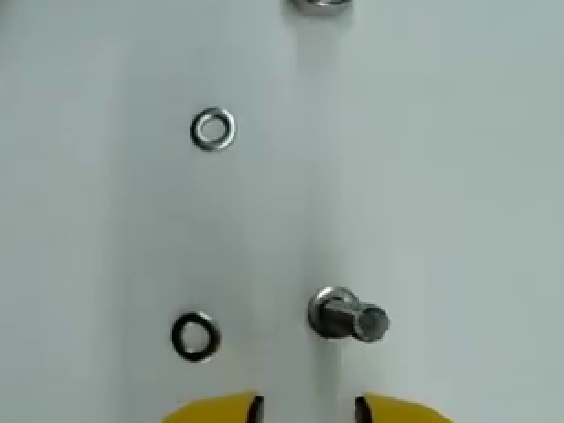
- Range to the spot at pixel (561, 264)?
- roughly 15.3 cm
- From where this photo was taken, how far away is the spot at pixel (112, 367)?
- roughly 13.7 cm
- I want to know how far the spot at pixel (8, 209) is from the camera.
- roughly 14.8 cm
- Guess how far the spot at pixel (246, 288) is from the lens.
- roughly 14.6 cm
